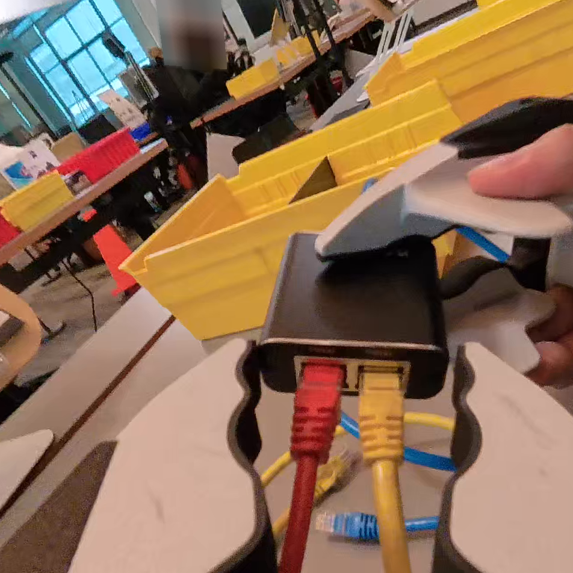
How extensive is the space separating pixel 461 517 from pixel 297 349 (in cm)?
7.1

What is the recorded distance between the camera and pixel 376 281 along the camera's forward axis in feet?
0.489

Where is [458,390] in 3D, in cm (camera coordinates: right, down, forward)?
(4.4, 2.7, 11.4)

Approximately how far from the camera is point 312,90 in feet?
13.211

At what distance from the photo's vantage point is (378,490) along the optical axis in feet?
0.344

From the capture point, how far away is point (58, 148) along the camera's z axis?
4851 millimetres

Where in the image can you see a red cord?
(310, 421)

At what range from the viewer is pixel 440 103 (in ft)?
1.636

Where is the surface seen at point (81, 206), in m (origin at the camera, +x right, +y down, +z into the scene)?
(-0.719, -0.254, 2.019)

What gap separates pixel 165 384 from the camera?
0.482 meters

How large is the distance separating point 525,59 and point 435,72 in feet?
0.350

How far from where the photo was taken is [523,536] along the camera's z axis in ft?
0.202

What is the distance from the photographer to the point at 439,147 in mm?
164

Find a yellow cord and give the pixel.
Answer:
(382, 421)

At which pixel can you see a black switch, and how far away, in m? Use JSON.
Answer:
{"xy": [354, 308], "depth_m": 0.140}
